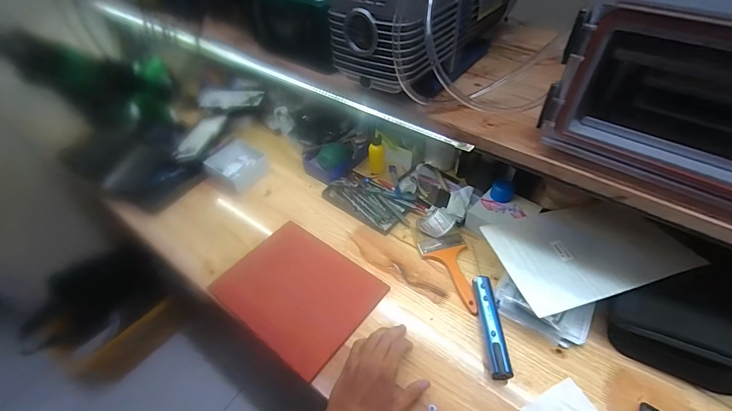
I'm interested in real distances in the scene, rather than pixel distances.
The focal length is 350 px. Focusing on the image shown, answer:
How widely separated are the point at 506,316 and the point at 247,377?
954 mm

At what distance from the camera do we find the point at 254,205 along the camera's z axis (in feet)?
2.44

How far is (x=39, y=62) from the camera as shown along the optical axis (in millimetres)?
761

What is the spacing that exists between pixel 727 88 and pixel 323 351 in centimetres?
53.8

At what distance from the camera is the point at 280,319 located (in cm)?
56.9

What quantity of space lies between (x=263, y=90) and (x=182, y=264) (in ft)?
1.71

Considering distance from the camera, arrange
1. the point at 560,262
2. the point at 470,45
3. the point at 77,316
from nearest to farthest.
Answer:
the point at 470,45 < the point at 560,262 < the point at 77,316

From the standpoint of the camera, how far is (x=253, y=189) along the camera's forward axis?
768mm

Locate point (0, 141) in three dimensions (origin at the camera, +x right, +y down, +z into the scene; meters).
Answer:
(-1.114, -0.196, 1.076)

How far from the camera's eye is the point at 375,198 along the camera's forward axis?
727 millimetres

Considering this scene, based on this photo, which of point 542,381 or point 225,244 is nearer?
point 542,381

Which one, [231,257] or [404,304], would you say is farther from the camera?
[231,257]

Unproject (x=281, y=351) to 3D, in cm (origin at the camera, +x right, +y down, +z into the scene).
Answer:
(-12.7, 22.0, 53.2)

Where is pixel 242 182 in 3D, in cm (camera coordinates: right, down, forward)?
(-27.2, -5.1, 78.0)

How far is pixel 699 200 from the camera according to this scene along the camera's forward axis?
1.064ft

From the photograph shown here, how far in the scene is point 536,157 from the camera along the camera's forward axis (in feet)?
1.25

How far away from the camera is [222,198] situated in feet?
2.42

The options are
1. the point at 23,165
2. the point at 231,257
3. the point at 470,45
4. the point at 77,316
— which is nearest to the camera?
the point at 470,45

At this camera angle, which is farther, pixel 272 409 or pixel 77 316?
pixel 77 316

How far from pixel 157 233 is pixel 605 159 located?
0.76 meters

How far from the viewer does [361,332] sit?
55.4 cm

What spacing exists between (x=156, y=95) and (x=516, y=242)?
2.721 ft

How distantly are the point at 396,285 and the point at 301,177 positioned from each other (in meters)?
0.34
